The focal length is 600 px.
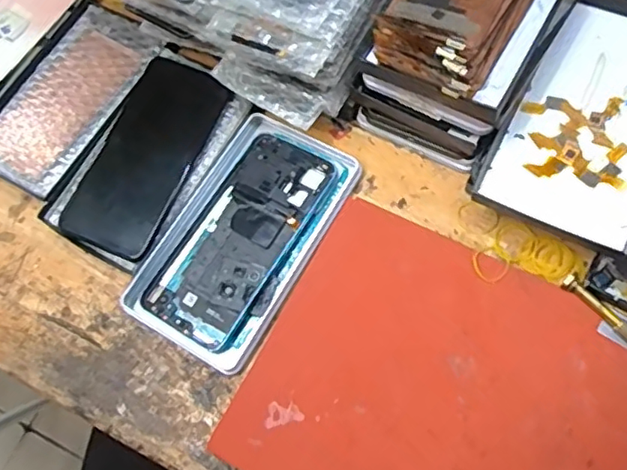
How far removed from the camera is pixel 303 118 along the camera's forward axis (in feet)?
1.44

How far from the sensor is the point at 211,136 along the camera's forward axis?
46.8 centimetres

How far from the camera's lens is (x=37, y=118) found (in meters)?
0.48

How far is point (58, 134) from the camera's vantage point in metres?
0.48

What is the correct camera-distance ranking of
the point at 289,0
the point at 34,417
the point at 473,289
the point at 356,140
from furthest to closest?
the point at 34,417, the point at 356,140, the point at 473,289, the point at 289,0

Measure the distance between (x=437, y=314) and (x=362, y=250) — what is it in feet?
0.23

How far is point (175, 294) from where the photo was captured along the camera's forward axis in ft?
1.43

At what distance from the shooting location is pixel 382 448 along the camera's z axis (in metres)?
0.38

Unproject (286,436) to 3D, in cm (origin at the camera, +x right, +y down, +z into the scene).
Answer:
(-1.8, 13.1, 39.2)

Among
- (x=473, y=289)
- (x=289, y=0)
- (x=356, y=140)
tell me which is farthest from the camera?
(x=356, y=140)

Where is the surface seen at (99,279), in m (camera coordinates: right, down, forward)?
(-0.159, 0.033, 0.448)

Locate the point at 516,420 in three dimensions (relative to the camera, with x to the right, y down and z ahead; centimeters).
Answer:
(12.9, 11.8, 38.2)

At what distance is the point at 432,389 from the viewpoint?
0.39m

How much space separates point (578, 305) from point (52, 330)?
369 millimetres

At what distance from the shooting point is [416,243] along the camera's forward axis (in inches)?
16.97

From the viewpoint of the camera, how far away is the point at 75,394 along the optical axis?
1.367 feet

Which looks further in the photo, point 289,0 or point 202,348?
point 202,348

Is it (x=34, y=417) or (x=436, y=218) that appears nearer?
(x=436, y=218)

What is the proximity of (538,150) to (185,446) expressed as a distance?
31.0 centimetres

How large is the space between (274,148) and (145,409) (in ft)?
0.70

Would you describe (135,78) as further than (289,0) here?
Yes

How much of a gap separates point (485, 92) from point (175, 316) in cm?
26.0

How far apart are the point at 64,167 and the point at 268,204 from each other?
0.17m
